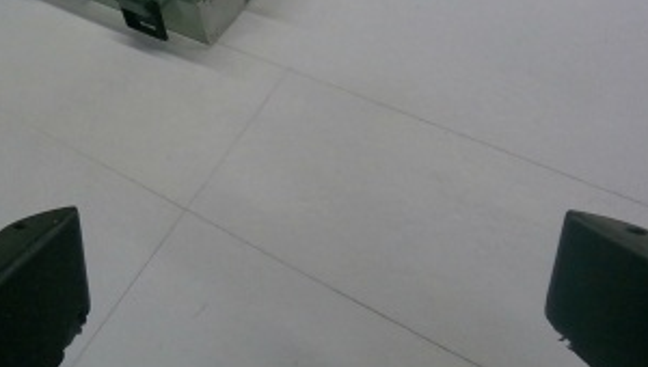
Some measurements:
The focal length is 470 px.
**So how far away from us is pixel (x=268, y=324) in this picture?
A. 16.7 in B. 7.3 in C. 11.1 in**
B. 7.3 in

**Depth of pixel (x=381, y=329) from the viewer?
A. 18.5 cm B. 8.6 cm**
A. 18.5 cm

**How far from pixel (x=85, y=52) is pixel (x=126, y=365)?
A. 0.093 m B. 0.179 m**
B. 0.179 m

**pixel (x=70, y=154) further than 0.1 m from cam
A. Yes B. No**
A. Yes

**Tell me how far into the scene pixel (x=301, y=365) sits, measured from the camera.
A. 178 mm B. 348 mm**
A. 178 mm

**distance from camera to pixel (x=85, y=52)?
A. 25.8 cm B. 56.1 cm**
A. 25.8 cm

